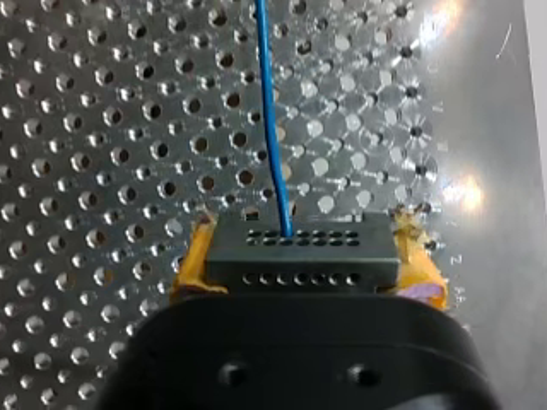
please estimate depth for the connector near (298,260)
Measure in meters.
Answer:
0.107
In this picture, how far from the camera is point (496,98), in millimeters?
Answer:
272
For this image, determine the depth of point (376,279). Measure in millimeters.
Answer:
108
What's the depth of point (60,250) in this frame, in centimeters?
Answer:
28.3
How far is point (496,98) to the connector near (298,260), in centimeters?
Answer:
21.3
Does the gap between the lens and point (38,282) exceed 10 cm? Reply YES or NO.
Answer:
YES
